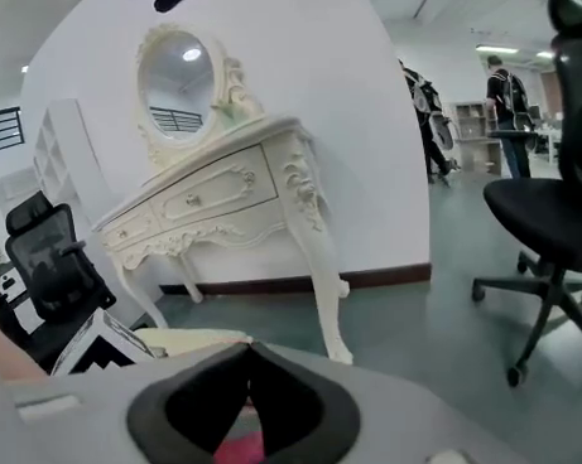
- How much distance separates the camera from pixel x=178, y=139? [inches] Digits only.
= 32
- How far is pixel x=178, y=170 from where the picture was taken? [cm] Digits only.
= 42
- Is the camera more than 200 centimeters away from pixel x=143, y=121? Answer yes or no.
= No.
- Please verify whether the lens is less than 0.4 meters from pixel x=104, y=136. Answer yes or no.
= No.
